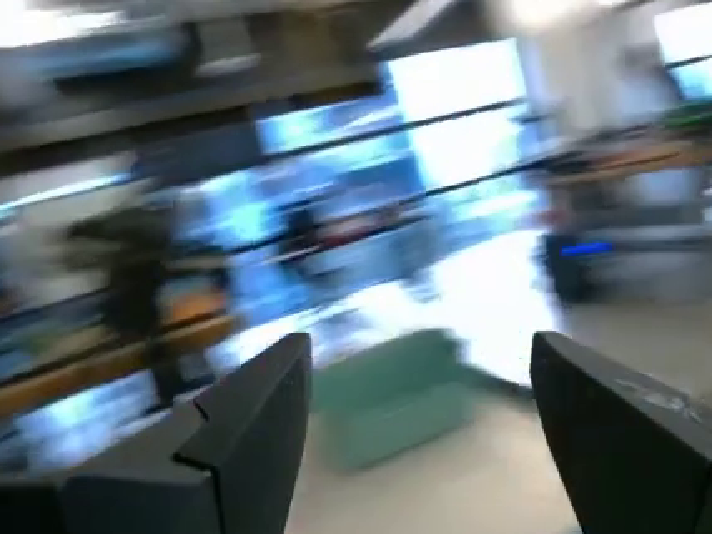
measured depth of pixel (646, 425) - 0.2 feet
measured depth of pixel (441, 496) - 1.5 feet
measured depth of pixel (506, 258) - 13.8 feet
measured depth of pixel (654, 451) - 0.2 feet
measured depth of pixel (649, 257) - 11.8 feet
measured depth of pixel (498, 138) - 14.3 feet
